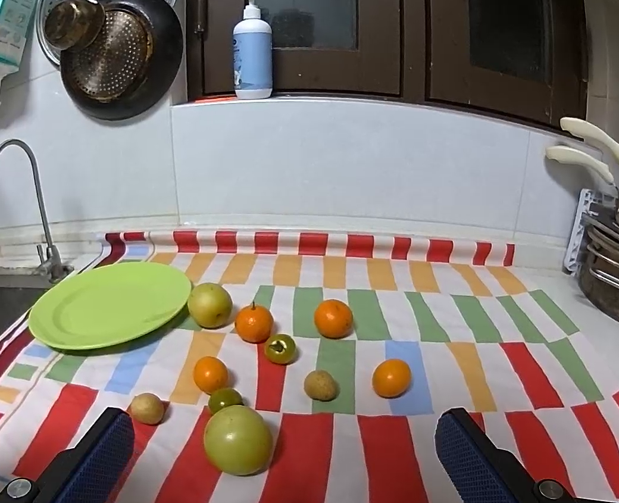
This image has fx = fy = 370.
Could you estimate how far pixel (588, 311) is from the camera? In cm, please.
45.7

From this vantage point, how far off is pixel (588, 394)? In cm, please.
28.4

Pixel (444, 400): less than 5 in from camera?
no

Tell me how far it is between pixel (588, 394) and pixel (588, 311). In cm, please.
23.6

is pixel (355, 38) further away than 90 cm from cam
no

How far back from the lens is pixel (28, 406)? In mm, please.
249

